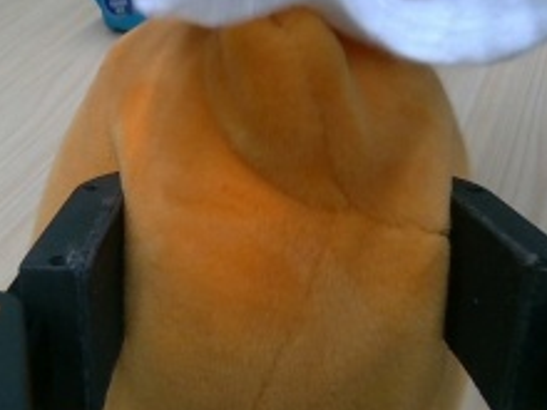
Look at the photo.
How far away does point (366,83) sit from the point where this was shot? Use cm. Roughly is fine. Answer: It's about 8 cm away.
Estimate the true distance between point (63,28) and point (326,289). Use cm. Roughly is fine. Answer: Around 41 cm.
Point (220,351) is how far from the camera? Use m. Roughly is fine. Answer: About 0.08 m.
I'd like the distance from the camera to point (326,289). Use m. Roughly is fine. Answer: That's 0.08 m.
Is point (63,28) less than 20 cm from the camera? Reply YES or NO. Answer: NO
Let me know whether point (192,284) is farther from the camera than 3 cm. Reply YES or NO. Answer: YES
